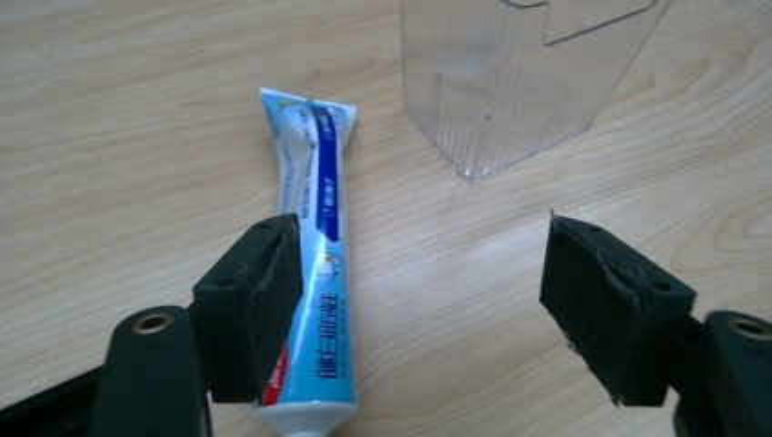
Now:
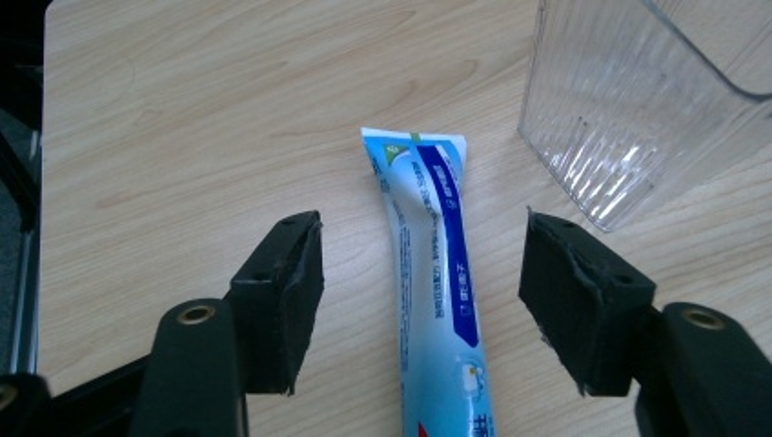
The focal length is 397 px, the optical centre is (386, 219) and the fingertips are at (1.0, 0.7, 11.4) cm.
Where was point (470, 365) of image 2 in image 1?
[327, 254]
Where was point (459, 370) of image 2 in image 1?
[316, 257]
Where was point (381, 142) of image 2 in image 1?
[276, 98]
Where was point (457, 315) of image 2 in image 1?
[320, 216]
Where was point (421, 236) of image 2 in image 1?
[301, 167]
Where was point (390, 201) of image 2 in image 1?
[281, 147]
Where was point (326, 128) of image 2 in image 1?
[235, 100]
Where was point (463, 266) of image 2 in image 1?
[332, 180]
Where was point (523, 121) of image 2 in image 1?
[405, 97]
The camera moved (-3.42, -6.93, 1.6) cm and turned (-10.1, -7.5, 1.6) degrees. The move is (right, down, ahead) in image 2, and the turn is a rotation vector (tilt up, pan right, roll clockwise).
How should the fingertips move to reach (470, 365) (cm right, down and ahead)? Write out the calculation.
In image 1: (327, 254)
Lens distortion: small
With the camera's turn undone = (327, 254) rotated by (10.1, 7.5, -1.6) degrees = (380, 185)
Parallax in y = 185 - 365 = -180 px
Pixels from centre = 185 - 219 = -34 px
Depth = (focal length * move down - pixels from centre * move ahead) / parallax = (397 * (-6.93) - (-34) * 1.6) / (-180) = (-2751.21 - (-54.4)) / (-180) = -2696.81 / (-180) = 15.0 cm
Right of the camera = (x - centre x) * depth / focal length = (470 - 386) * 15.0 / 397 = 3.2 cm
Down from the camera = (y - centre y) * depth / focal length = (365 - 219) * 15.0 / 397 = 5.5 cm
Offset = (right, down, depth) - fingertips = (3.2, 5.5, 15.0) - (1.0, 0.7, 11.4) = (2.2, 4.8, 3.6) cm
Would closing now pinch that exact spot? no
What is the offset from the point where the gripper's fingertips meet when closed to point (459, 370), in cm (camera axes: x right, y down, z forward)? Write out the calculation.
In image 1: (316, 257)
Lens distortion: small
With the camera's turn undone = (316, 257) rotated by (10.1, 7.5, -1.6) degrees = (369, 188)
Parallax in y = 188 - 370 = -182 px
Pixels from centre = 188 - 219 = -31 px
Depth = (focal length * move down - pixels from centre * move ahead) / parallax = (397 * (-6.93) - (-31) * 1.6) / (-182) = (-2751.21 - (-49.6)) / (-182) = -2701.61 / (-182) = 14.8 cm
Right of the camera = (x - centre x) * depth / focal length = (459 - 386) * 14.8 / 397 = 2.7 cm
Down from the camera = (y - centre y) * depth / focal length = (370 - 219) * 14.8 / 397 = 5.6 cm
Offset = (right, down, depth) - fingertips = (2.7, 5.6, 14.8) - (1.0, 0.7, 11.4) = (1.7, 4.9, 3.4) cm
Would closing now pinch that exact spot? no
